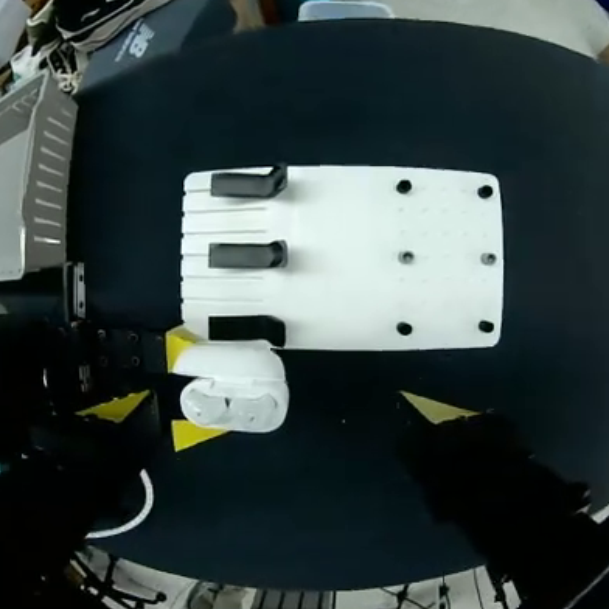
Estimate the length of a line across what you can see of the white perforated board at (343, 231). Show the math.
Real size ≈ 15.9 cm
Edge pixels: (343, 167), (343, 348)
Size in pixels = 348 − 167 = 181 px
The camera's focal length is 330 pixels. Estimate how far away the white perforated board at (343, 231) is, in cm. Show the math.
Depth = focal length × real size ÷ size in pixels = 330 × 15.9 ÷ 181 = 29.0 cm
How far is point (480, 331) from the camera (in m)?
0.254
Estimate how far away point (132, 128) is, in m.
0.317
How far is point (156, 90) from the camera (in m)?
0.313
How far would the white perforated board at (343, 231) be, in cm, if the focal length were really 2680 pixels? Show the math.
Depth = focal length × real size ÷ size in pixels = 2680 × 15.9 ÷ 181 = 235.4 cm
